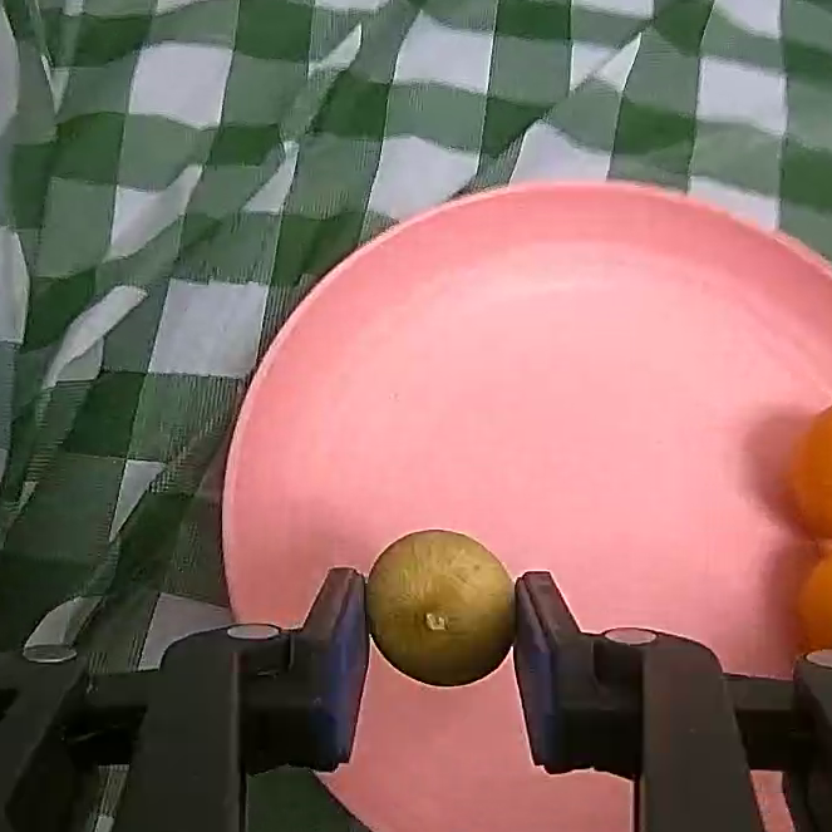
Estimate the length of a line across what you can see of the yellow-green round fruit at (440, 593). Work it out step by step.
Real size ≈ 2.4 cm
Edges: (440, 530), (440, 685)
Size in pixels = 685 - 530 = 155 px
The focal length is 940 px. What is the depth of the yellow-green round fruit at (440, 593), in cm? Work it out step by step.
Distance = focal length · real size / size in pixels = 940 · 2.4 / 155 = 14.6 cm
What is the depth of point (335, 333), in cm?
23.8
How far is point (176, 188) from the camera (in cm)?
27.4
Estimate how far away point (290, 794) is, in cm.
19.8
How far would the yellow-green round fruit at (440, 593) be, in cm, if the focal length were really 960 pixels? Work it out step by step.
Distance = focal length · real size / size in pixels = 960 · 2.4 / 155 = 14.9 cm
